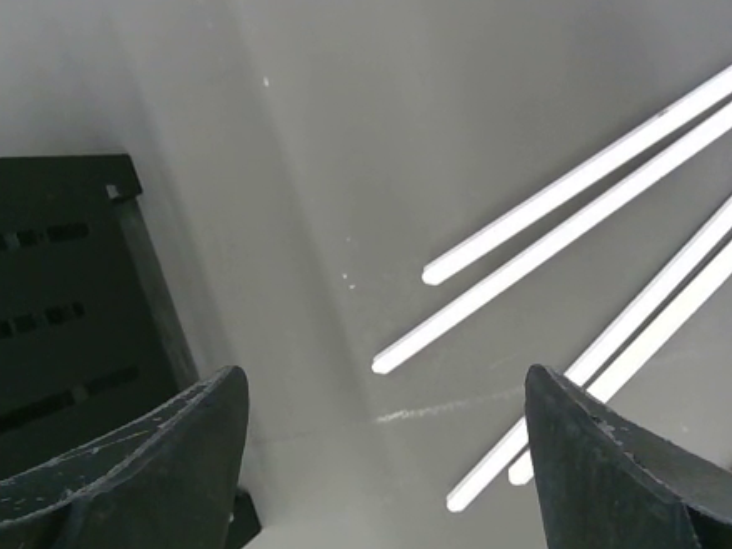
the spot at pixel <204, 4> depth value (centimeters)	27.3
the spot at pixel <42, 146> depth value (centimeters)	33.3
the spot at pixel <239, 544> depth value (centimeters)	29.9
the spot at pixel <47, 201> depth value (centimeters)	26.6
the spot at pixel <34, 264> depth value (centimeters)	25.4
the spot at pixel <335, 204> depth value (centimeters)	26.0
